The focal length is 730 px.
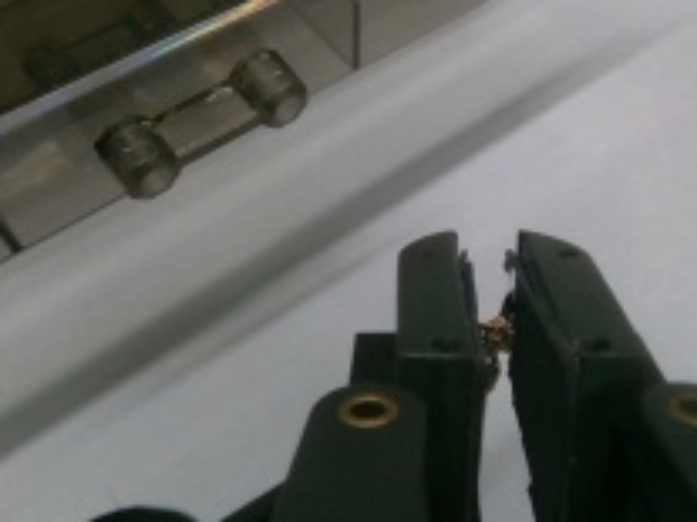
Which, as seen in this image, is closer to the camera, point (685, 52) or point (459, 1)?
point (459, 1)

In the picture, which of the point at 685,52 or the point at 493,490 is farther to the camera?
the point at 685,52

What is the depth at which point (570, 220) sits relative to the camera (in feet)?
0.56

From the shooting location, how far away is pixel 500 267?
0.17 metres

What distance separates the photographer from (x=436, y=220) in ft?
0.57

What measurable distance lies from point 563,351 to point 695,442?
17 mm

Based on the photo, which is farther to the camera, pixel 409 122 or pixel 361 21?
pixel 409 122

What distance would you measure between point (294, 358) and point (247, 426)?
0.055 ft

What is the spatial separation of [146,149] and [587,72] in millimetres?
129

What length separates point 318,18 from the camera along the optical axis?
129mm

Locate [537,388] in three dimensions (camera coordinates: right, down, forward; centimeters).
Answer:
(2.3, 1.5, 8.6)

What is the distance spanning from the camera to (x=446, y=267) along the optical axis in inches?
3.73

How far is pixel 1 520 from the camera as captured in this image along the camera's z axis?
14.2 cm

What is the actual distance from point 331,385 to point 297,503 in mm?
91

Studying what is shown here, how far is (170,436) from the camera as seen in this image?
5.86 inches

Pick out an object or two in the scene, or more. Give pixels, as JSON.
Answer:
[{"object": "smoky see-through drawer box", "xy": [38, 35]}, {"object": "little clear bar handle", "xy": [207, 122]}]

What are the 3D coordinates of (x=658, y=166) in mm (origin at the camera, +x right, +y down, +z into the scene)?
(78, -24, 178)

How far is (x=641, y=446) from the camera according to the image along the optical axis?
0.07 m
